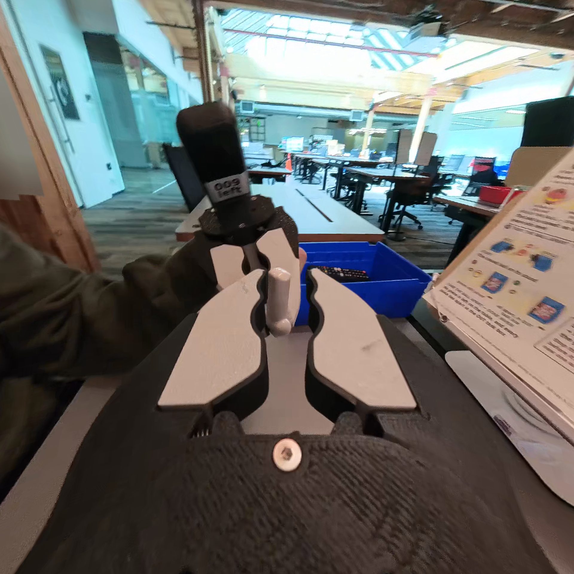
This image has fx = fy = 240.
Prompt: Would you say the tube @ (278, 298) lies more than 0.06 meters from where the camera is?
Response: Yep.

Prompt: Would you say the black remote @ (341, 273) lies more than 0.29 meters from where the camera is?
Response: Yep.

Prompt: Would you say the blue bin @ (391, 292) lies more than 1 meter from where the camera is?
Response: Nope.

